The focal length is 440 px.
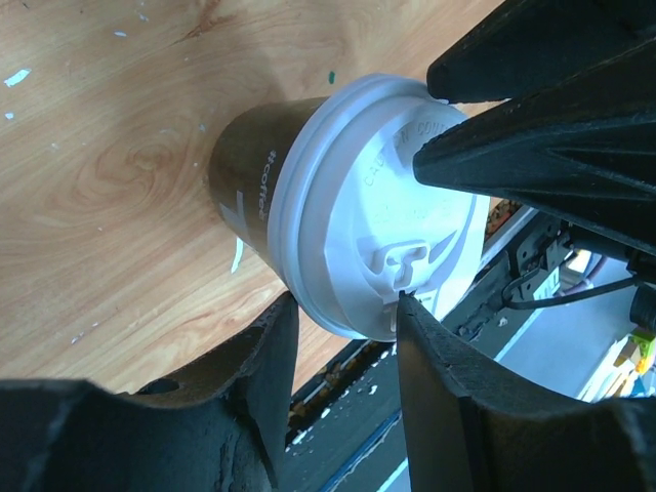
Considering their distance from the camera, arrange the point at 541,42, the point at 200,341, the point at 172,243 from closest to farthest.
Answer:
1. the point at 541,42
2. the point at 172,243
3. the point at 200,341

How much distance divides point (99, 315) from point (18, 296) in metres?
0.031

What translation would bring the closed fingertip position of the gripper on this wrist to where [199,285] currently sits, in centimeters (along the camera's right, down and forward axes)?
(-6.9, 0.0, 7.1)

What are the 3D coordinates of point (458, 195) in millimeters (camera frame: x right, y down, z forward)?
(44, -17, 147)

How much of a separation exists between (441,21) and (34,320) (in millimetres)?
258

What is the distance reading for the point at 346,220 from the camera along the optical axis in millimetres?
120

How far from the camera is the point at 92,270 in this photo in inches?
7.47

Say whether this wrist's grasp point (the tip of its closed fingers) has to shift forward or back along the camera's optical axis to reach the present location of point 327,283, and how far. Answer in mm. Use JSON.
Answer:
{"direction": "back", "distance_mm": 26}

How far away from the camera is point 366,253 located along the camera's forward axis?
0.128 m

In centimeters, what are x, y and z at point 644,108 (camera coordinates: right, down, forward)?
(5.3, -2.3, 7.2)

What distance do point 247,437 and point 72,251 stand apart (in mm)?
146

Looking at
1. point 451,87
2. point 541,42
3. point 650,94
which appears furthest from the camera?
point 451,87

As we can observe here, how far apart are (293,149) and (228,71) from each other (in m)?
0.097

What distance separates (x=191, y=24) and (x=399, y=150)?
114 millimetres

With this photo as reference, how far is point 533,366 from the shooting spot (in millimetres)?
479

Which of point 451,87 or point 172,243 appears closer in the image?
point 451,87

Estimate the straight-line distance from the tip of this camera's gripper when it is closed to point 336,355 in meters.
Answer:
0.169

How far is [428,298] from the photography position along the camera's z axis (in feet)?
0.486

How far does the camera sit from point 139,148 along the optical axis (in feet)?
0.610

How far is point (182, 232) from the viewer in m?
0.207

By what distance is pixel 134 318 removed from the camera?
0.675 feet

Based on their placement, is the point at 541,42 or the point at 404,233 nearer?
the point at 541,42

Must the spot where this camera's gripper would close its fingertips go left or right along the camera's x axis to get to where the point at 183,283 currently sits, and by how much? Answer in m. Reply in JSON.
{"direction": "left", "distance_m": 0.075}

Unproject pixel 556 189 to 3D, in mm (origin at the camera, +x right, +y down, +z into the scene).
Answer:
(59, -15, 111)

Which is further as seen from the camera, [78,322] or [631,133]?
[78,322]

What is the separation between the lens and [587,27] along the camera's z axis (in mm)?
104

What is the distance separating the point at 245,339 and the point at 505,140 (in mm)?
73
